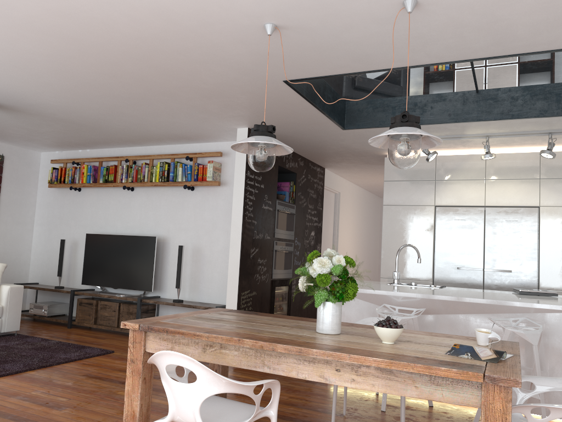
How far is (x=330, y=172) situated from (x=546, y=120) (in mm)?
3720

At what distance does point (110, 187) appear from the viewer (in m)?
6.90

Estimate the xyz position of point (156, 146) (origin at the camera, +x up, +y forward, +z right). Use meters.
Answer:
(0.88, 6.61, -1.69)

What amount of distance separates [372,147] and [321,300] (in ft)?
12.6

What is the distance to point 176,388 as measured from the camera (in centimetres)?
204

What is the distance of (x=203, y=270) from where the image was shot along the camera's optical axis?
6.09m

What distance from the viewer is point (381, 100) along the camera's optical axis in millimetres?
5073

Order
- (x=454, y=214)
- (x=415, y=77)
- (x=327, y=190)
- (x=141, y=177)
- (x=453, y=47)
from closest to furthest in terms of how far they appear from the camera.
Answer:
(x=453, y=47) → (x=415, y=77) → (x=454, y=214) → (x=141, y=177) → (x=327, y=190)

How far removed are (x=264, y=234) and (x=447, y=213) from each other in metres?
2.21

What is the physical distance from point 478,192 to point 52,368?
4.85m

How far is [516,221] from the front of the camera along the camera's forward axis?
553 cm

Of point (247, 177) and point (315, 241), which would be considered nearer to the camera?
point (247, 177)

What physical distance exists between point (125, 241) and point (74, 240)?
1154 mm

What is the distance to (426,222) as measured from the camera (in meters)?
5.94

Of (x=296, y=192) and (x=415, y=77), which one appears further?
(x=296, y=192)

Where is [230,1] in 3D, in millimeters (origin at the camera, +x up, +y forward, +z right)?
(1156, 2694, -278)

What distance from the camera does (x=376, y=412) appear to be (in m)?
3.64

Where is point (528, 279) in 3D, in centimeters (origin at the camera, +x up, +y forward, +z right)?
(-76, 541, 275)

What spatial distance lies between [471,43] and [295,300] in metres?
4.35

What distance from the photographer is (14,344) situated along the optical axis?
5.18 meters

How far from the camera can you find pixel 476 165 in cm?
576

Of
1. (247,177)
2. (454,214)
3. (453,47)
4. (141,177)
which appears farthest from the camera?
(141,177)

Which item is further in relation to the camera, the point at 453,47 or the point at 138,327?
the point at 453,47
